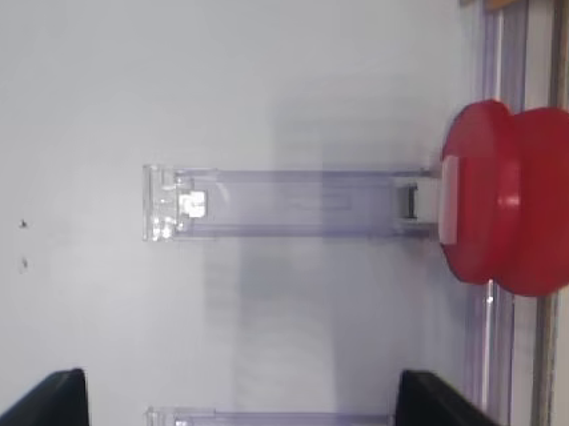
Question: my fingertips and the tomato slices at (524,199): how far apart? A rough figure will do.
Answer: 0.18 m.

